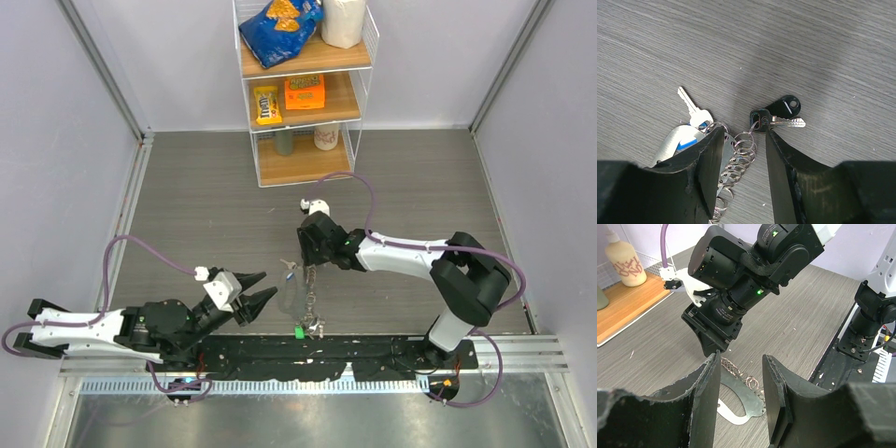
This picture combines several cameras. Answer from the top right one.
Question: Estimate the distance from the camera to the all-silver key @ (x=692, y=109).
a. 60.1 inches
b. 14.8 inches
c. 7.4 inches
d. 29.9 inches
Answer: c

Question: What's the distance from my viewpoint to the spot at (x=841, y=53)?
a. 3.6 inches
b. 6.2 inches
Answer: b

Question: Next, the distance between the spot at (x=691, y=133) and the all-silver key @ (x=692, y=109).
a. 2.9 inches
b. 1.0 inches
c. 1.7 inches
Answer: b

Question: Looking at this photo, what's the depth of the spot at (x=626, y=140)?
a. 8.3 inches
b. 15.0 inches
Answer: a

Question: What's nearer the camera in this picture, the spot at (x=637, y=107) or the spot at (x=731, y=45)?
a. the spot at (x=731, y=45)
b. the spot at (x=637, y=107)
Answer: a

